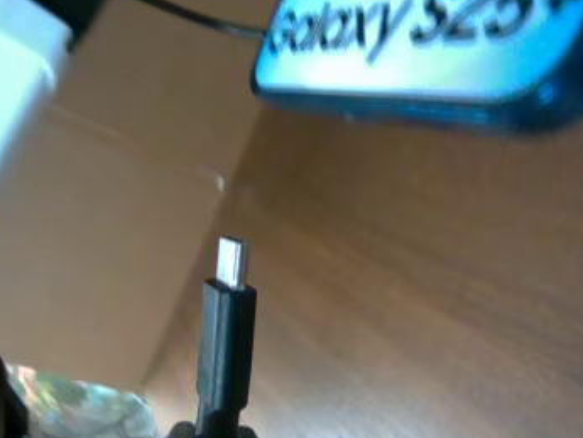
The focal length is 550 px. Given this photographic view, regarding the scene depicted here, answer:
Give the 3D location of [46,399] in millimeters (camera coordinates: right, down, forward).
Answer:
(-1130, 834, 2368)

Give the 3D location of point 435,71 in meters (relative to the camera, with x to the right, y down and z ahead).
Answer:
(0.019, -0.019, 0.077)

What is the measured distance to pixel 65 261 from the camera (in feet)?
2.647

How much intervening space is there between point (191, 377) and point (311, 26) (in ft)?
2.366

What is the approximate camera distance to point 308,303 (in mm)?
603

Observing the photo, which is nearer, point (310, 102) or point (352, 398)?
point (310, 102)

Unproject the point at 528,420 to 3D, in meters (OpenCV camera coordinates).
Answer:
(0.151, 0.130, 0.366)

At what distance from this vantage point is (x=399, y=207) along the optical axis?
0.544 meters

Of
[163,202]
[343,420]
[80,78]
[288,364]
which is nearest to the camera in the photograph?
[343,420]

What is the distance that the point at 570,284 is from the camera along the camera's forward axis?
0.380 meters

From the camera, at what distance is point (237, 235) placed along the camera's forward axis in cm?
80.4

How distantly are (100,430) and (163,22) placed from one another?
191.7 centimetres

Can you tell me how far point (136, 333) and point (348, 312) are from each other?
47.9 cm

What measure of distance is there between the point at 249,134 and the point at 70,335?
0.436m

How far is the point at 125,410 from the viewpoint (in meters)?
2.282

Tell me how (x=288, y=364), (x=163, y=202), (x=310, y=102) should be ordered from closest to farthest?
(x=310, y=102)
(x=288, y=364)
(x=163, y=202)

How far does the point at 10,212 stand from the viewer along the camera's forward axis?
0.755 metres

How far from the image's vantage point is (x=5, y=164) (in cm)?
20.6

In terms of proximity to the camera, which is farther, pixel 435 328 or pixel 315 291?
pixel 315 291

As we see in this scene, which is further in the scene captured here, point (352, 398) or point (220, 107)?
point (220, 107)

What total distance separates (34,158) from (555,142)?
0.648 metres

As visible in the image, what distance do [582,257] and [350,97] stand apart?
34.4 centimetres

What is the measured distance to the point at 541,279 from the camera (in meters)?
0.397
